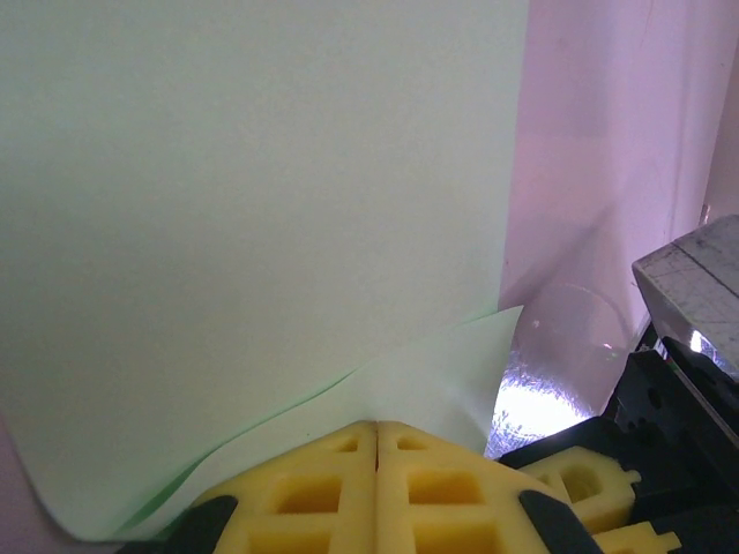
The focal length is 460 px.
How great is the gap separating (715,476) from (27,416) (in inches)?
5.88

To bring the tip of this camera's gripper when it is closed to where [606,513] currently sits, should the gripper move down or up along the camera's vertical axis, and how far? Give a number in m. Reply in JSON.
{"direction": "down", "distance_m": 0.029}

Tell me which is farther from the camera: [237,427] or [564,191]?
[564,191]

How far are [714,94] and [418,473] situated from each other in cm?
44.2

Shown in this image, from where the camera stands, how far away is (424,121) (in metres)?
0.086

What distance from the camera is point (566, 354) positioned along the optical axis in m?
0.201

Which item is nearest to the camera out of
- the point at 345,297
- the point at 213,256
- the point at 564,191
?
the point at 213,256

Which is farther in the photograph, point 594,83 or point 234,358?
point 594,83

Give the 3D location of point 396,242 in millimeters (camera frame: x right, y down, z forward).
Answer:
(5, -6, 88)

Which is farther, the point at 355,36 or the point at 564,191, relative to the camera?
the point at 564,191

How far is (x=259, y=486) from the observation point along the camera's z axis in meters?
0.066

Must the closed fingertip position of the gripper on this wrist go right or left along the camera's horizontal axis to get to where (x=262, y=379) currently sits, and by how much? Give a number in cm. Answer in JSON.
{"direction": "left", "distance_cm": 1.8}

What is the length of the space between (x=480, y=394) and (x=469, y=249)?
46 mm

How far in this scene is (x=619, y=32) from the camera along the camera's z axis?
6.32 inches

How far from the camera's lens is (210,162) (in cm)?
5.7

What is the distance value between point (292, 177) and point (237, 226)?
1.1 centimetres

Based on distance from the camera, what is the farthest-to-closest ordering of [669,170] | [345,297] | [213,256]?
[669,170]
[345,297]
[213,256]

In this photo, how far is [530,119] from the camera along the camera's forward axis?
0.121 m

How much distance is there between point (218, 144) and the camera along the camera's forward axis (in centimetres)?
5.7

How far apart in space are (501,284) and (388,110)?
0.070 meters

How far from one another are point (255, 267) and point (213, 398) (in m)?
0.020

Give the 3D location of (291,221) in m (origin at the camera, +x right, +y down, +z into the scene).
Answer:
(-0.012, -0.008, 0.068)

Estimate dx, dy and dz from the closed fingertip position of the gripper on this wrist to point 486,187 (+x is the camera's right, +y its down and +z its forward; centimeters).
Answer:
(2.7, -5.7, 1.8)

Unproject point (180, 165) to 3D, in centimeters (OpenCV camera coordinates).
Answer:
(-2.3, -1.3, 5.4)

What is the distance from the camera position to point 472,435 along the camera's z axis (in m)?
0.134

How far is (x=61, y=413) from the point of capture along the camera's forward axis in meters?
0.050

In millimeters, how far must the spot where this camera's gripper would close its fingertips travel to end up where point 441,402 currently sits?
27
